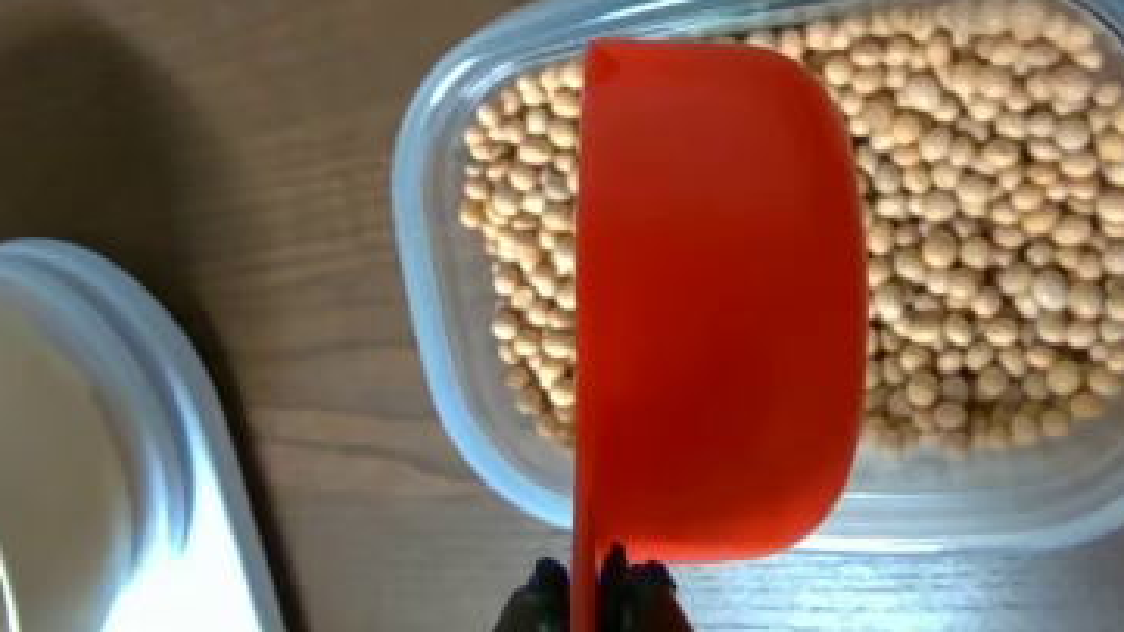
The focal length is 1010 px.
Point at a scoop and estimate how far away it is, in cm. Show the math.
Pixel: (717, 200)
Opposite edges: (716, 558), (725, 44)
Apparent size = sqrt((725 - 716)^2 + (558 - 44)^2) = 514 px
Actual size ≈ 5.4 cm
Depth = focal length * actual size / apparent size = 1010 * 5.4 / 514 = 10.6 cm
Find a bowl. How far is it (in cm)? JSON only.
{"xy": [1010, 499], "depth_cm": 19.4}
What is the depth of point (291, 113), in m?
0.322
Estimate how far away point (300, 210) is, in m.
0.330
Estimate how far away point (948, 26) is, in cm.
18.8
